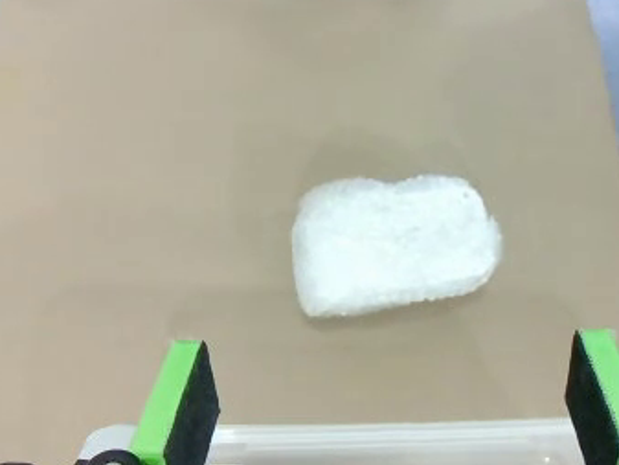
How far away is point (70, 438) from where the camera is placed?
0.478 metres

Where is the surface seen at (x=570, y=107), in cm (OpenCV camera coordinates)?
(24.2, -11.4, 58.4)

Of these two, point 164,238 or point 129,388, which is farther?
point 164,238

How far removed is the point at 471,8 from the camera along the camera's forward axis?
610mm

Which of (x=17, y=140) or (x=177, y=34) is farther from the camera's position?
(x=177, y=34)

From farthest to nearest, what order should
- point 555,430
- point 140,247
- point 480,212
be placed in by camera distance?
point 140,247 > point 480,212 > point 555,430

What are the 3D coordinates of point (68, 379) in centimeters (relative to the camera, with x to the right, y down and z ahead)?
(-18.7, 11.5, 49.0)

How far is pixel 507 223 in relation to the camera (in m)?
0.546

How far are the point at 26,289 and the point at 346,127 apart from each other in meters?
0.298

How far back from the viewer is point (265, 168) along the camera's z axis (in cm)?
54.9

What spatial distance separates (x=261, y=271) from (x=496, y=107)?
10.03 inches

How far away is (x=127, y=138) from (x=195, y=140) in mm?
59

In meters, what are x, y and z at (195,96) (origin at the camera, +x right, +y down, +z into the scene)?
(-0.099, -0.115, 0.565)

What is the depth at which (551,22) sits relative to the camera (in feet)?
2.001

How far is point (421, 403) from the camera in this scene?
1.640 feet

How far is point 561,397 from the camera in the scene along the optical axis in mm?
505

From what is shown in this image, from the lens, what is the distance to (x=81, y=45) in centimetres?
57.5

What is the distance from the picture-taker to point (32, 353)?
19.47 inches

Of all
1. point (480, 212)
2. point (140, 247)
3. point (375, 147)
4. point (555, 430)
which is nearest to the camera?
point (555, 430)

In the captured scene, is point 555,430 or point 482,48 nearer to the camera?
point 555,430

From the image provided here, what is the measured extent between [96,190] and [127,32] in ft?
0.504

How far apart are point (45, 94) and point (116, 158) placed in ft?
0.317

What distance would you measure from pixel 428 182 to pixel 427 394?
0.532 feet
